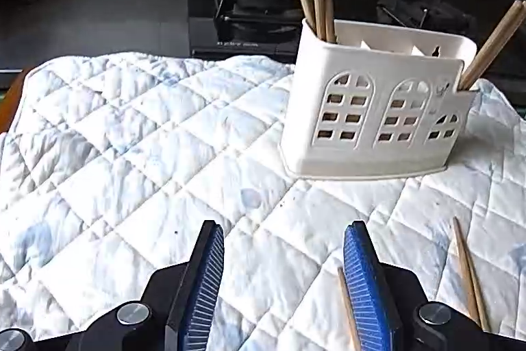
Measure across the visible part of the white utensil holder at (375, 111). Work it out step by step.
True size ~ 15.5 cm
Edge pixels: (372, 177), (388, 26)
Size in the image = sqrt((388 - 372)**2 + (177 - 26)**2) = 152 px
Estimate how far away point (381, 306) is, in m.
0.079
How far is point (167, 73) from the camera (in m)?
0.545
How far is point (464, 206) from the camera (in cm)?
41.8
